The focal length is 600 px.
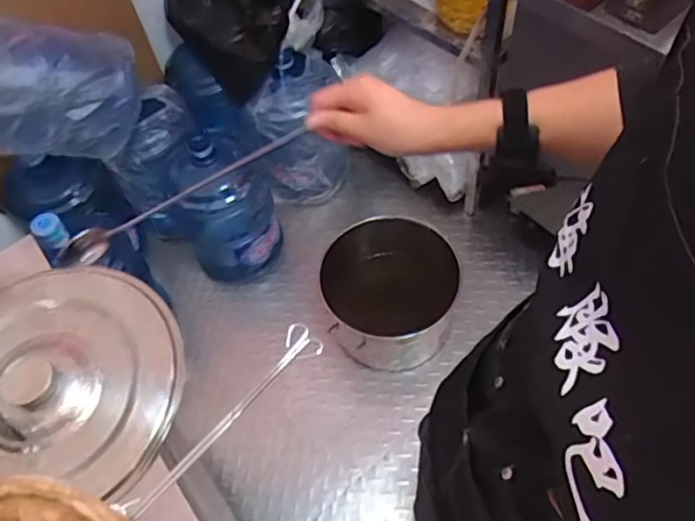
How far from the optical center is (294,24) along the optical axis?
1.447m

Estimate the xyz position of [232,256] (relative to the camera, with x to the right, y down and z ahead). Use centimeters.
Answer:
(-30.1, -1.0, 156.8)

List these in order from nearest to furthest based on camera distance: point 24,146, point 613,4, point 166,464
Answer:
point 166,464 → point 613,4 → point 24,146

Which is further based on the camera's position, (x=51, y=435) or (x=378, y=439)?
(x=378, y=439)

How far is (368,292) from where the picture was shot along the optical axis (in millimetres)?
1419

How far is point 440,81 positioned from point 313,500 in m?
1.055

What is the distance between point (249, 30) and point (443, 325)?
86.5cm

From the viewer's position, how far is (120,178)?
1.535 metres

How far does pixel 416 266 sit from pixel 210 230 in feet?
1.671

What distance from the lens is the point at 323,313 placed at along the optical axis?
1.602 m

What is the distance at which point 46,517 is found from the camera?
39.4 cm

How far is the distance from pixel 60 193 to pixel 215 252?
392 millimetres

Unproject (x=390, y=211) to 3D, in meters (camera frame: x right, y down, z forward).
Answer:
(0.127, -0.143, 1.763)

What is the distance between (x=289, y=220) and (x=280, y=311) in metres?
0.320

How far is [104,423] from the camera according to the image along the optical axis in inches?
27.61

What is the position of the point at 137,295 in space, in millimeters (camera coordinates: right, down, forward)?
(-273, 45, 781)

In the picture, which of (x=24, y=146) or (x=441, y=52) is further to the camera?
(x=441, y=52)

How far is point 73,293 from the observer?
2.588 ft

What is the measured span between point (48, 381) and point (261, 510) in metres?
0.838

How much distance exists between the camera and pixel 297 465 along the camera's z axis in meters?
1.479

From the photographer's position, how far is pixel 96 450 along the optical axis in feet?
2.230

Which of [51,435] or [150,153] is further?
[150,153]

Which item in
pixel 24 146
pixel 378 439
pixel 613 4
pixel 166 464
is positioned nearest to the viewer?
pixel 166 464
